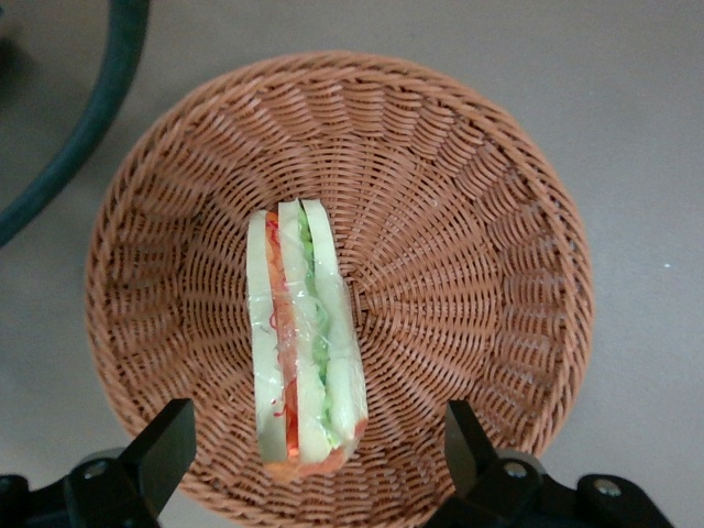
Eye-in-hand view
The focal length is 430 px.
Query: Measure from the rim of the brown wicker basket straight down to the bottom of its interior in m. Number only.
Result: 0.04
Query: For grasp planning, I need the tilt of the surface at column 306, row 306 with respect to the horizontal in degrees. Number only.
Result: 47
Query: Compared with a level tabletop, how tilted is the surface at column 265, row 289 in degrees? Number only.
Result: 41
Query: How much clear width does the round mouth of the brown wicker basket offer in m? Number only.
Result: 0.27
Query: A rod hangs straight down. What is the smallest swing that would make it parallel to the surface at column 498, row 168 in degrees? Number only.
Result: 31
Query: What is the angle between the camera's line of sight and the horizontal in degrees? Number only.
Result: 82
